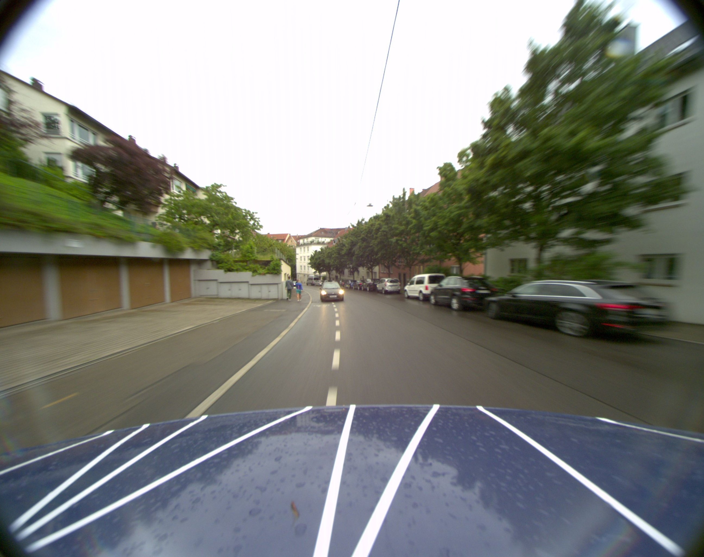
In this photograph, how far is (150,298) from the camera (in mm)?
12839

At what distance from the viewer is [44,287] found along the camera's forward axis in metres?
7.97

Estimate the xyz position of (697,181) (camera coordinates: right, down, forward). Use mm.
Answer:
(11640, -3358, 8369)

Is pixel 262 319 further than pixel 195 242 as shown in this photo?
No

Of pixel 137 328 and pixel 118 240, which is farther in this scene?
pixel 118 240

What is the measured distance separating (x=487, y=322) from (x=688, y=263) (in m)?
7.06

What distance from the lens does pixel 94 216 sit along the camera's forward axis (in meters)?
9.67

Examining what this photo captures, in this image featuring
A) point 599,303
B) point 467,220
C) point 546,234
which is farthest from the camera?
point 467,220

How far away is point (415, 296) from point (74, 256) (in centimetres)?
1665

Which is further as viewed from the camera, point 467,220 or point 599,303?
point 467,220

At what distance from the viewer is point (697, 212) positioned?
27.5 ft

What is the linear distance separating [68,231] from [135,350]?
542 centimetres

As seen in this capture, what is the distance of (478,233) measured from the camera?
15487 millimetres

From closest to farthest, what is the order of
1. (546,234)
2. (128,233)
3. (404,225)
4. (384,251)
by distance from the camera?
(546,234) < (128,233) < (404,225) < (384,251)

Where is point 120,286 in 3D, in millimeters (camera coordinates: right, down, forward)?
(-10325, 231, 10947)

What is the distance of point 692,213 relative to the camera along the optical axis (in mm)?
8476

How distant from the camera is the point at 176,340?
663cm

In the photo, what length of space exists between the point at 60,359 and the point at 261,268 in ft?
45.8

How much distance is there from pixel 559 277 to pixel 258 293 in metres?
17.3

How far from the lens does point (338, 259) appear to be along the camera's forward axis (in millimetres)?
50288

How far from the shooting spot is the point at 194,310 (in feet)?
41.4

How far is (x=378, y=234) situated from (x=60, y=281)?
23924 mm

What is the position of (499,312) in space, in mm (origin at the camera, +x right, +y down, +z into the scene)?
(5118, 1104, 8678)
